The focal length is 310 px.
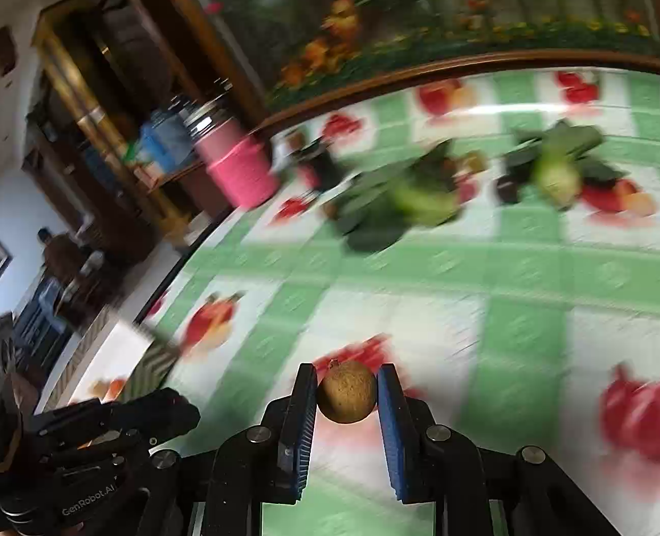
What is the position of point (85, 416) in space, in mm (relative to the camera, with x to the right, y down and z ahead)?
(-167, 94, 145)

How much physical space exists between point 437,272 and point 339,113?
14.86 inches

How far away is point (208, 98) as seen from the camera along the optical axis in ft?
4.412

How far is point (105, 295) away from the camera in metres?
2.932

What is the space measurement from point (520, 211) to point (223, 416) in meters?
0.308

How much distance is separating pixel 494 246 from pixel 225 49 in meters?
1.459

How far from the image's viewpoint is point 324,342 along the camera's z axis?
235mm

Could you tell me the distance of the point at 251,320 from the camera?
0.967 feet

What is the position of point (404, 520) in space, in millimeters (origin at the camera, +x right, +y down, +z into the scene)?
(38, 129, 120)

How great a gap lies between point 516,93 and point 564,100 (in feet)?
0.221

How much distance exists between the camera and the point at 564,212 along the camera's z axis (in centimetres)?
21.3

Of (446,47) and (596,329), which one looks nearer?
(596,329)

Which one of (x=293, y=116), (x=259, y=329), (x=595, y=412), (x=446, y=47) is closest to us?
(x=595, y=412)

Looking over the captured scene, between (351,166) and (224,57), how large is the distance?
3.843 ft

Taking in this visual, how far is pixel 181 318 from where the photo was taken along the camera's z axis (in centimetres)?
36.6

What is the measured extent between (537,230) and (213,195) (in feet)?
5.358

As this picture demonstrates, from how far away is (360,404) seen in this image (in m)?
0.107

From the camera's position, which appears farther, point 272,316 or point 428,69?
point 428,69

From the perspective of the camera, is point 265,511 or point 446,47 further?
point 446,47

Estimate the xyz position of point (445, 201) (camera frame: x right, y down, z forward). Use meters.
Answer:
(0.099, -0.059, 0.257)

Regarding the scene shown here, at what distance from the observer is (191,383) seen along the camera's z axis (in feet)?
0.887

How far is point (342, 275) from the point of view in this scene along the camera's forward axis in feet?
0.919

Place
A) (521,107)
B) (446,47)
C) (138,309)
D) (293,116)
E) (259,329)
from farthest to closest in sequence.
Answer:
(138,309) → (293,116) → (446,47) → (521,107) → (259,329)
